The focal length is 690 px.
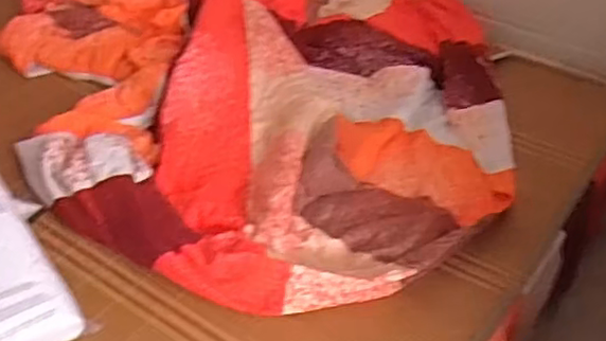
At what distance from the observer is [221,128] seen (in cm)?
150.9

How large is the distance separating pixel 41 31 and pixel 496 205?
1213 millimetres

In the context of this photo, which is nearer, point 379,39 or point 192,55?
point 192,55

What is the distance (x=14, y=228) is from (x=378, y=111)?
0.873 metres

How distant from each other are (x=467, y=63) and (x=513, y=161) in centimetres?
37.3

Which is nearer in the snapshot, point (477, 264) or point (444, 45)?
point (477, 264)

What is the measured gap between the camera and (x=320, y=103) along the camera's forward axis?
155.0 centimetres

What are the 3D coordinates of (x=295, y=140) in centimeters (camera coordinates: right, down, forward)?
(-1.7, -6.1, 142.7)

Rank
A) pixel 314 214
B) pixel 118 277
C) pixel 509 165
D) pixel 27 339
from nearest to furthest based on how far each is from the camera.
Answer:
pixel 27 339, pixel 118 277, pixel 314 214, pixel 509 165

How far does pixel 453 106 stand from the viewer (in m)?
1.655

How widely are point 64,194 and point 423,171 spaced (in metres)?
0.734

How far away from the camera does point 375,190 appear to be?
1.403 metres

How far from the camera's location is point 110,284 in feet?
3.878

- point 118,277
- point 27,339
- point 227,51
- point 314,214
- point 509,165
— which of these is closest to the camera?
point 27,339

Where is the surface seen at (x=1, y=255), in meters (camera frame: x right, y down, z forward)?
(-0.471, 0.133, 1.065)

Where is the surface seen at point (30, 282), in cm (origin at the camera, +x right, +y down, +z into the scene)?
(-42.9, 17.6, 107.0)

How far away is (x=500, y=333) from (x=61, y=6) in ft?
4.708

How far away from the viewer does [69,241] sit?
1246 millimetres

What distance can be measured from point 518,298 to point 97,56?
44.56 inches

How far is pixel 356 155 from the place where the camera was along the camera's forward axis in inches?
58.63

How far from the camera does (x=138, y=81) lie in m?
1.622

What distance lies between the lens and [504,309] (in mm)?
1162

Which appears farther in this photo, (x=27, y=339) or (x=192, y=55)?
(x=192, y=55)
